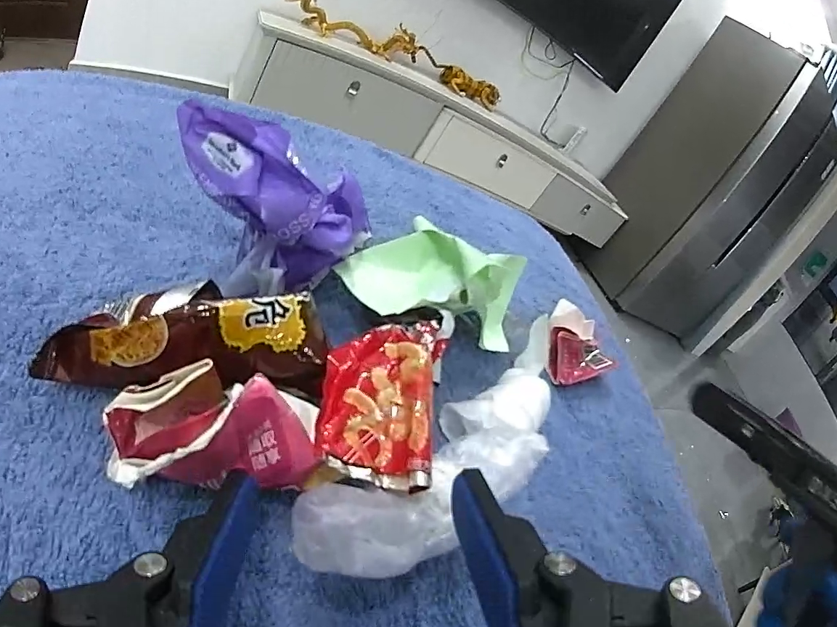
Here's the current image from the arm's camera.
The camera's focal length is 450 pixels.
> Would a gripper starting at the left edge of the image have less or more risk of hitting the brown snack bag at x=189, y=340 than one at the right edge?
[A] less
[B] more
[B] more
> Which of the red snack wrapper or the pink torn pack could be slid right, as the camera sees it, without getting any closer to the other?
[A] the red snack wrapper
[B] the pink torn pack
[A] the red snack wrapper
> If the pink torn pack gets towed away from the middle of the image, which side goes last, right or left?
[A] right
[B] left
[A] right
